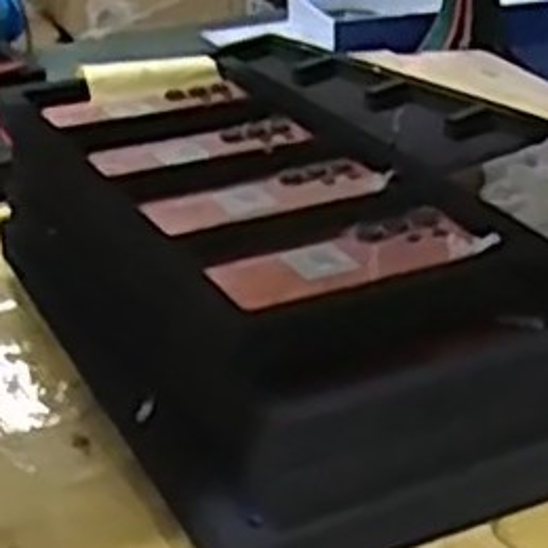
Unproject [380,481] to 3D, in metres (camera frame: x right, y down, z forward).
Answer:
(0.059, 0.114, 0.703)

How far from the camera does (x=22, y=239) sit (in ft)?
3.350

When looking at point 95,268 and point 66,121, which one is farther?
point 66,121

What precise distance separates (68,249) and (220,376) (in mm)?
249

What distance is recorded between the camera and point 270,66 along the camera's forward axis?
1419mm

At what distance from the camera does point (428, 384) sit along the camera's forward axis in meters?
0.705

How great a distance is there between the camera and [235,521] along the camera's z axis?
0.696 meters

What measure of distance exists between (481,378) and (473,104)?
25.36 inches

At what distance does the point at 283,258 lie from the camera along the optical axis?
765mm

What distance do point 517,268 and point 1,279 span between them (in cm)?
46.3

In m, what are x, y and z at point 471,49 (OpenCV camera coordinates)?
(0.236, -0.269, 1.505)

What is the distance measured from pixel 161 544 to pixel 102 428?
13.1 centimetres

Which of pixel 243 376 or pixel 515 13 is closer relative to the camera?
pixel 243 376

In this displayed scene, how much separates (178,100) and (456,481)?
1.577 ft

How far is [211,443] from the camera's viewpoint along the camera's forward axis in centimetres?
72.5

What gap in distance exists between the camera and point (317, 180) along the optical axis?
89.0 centimetres

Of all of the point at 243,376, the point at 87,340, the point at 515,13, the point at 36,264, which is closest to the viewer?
the point at 243,376

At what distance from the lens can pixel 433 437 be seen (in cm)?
71.0

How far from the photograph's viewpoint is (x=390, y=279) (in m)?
0.751

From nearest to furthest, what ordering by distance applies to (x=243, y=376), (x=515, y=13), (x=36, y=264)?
(x=243, y=376) → (x=36, y=264) → (x=515, y=13)

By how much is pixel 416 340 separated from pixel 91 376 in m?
0.248

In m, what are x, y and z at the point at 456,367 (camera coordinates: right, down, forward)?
(0.102, 0.052, 0.708)

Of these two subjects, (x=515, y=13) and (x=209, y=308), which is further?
(x=515, y=13)
